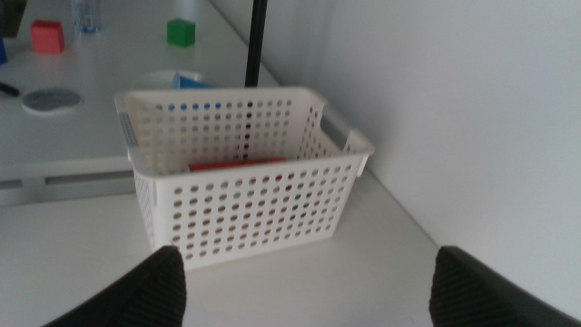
Input: I want to know how far the black pole at (257, 41) is from the green block at (181, 32). No need to be exact. Tell me briefly.
Output: About 0.51 m.
Input: In terms of depth, which comes first from the camera: the red block at (47, 35) or the green block at (181, 32)? Tell me briefly.
Output: The red block is closest.
Input: How wide does the red block at (47, 35) measure? No need to be exact. Tell me briefly.
Output: My estimate is 0.06 m.
Input: Depth to the black pole at (257, 41), please. No need to be exact. Tell me briefly.
Output: Maybe 0.57 m.
Input: From where this photo was taken, how far away is the dustbin at (245, 200)? No need to be exact. Tell me briefly.
Output: Looks like 0.44 m.
Input: Camera-to-round dark disc at (50, 98) range? No need to be exact. Tell me briefly.
Output: I'd say 0.71 m.
